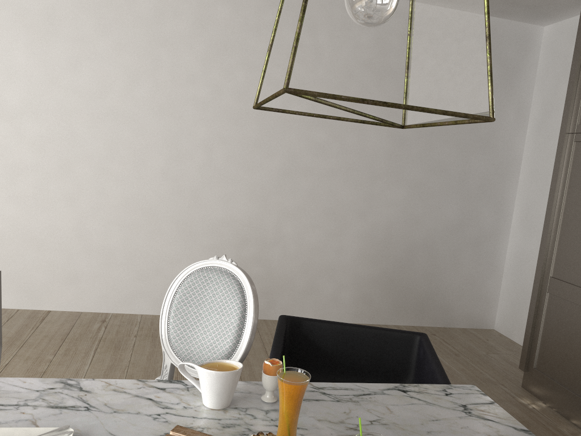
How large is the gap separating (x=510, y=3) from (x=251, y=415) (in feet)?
10.8

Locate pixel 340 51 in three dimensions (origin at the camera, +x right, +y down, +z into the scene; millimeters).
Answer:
(350, -1157, 3507)

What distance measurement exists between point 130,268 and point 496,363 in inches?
99.3

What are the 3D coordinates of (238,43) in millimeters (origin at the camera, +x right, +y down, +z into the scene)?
(-351, -1162, 3362)

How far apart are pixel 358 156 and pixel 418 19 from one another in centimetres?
273

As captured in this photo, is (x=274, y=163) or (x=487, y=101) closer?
(x=487, y=101)

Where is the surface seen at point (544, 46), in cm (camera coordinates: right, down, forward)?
(190, -128, 377)

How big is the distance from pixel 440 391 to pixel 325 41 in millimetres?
2678

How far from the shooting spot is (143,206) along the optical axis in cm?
338

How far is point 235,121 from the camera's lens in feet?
11.3

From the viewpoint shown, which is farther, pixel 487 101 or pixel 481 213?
pixel 481 213

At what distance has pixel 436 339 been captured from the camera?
367cm

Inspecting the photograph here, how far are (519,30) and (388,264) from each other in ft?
6.55

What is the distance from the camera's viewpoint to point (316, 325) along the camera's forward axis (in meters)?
1.89

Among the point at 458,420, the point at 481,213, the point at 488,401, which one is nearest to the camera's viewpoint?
the point at 458,420

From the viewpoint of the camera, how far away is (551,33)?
12.2ft

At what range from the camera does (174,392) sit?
124 cm

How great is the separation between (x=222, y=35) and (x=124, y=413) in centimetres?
276

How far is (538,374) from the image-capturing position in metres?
2.82

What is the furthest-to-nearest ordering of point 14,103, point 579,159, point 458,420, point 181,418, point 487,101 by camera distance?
point 14,103 → point 579,159 → point 458,420 → point 181,418 → point 487,101

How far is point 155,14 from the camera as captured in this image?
3.23m

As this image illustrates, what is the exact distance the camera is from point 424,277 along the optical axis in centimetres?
388

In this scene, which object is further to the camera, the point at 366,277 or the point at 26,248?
the point at 366,277
